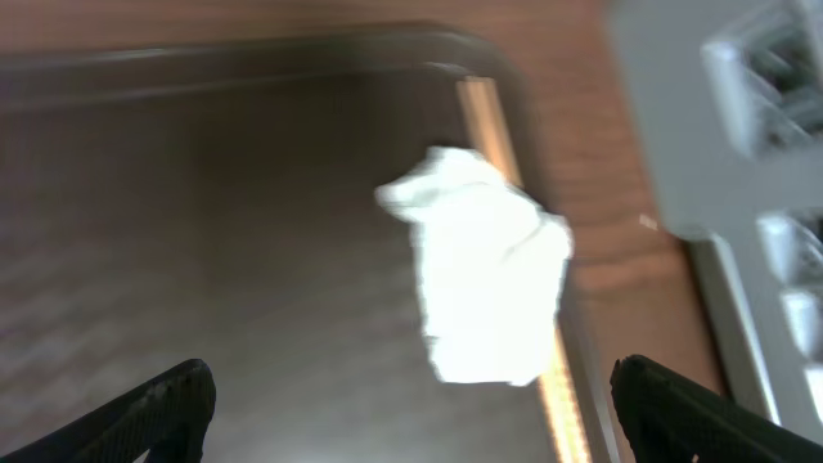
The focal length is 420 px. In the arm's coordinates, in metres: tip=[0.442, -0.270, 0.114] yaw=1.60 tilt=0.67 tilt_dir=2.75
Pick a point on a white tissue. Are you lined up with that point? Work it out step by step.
White tissue: at (490, 242)
Going straight down, the gripper lands at: (339, 334)
Gap right in the image ≈ 0.074 m
Gap up in the image ≈ 0.047 m
Image right, in the arm's axes = (cos(yaw), sin(yaw)) = (cos(1.60), sin(1.60)) = (-0.029, 1.000)
Image up, in the arm's axes = (-sin(yaw), cos(yaw)) = (-1.000, -0.029)
Move = gap right * image right + gap up * image up = 0.074 * (-0.029, 1.000) + 0.047 * (-1.000, -0.029) = (-0.049, 0.073) m
Goal = tip + move = (0.442, -0.270) + (-0.049, 0.073) = (0.393, -0.197) m
Length of the move = sqrt((-0.049)^2 + 0.073^2) = 0.088 m
Lined up (within 0.02 m)? 0.088 >= 0.02, so no
